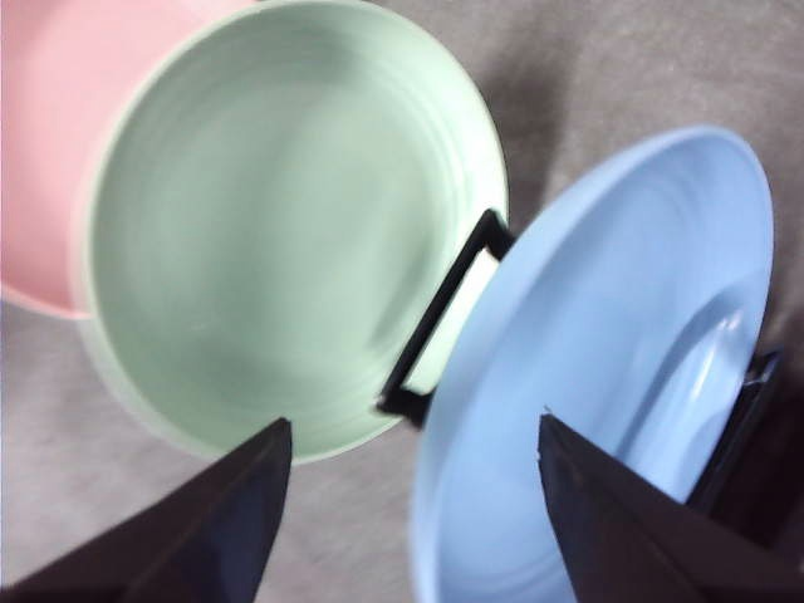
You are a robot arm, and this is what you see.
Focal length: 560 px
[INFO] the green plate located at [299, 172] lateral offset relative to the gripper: 5 centimeters to the left
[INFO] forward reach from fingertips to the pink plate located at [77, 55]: 24 centimeters
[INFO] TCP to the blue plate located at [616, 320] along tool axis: 10 centimeters
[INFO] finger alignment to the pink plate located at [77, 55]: 18 centimeters to the left, then 8 centimeters up
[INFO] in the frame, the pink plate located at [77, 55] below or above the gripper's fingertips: above
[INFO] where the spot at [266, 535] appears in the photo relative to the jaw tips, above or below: below
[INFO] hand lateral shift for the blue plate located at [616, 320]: 8 centimeters to the right
